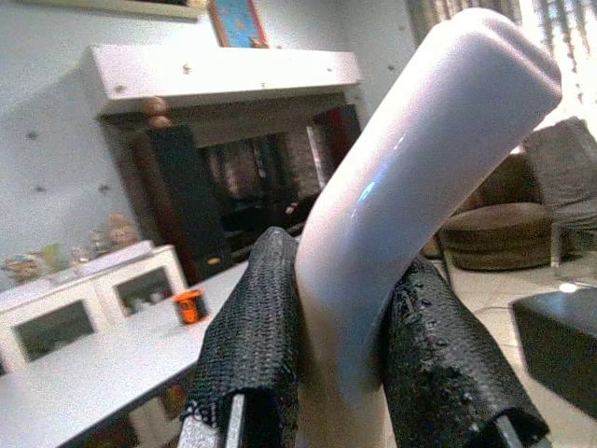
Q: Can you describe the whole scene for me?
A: This looks like a living room, with a long white table on the left and a TV area with tall dark speakers and a white shelf along the wall. A brown sofa and patterned curtains are at the back right, above a light tiled floor. In the foreground, a gripper with black textured fingers holds up a glossy white object.
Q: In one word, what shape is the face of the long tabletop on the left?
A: Rectangular
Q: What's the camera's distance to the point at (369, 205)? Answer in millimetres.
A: 67 mm
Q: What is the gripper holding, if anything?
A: A smooth, glossy white object
